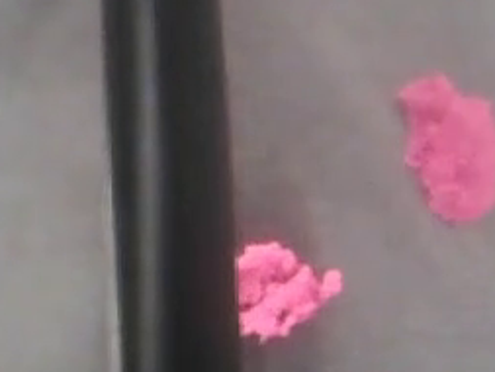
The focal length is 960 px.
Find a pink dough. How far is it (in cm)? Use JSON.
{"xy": [454, 155], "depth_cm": 14.2}
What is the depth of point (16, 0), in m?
0.146
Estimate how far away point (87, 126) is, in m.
0.144
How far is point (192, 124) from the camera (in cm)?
11.4
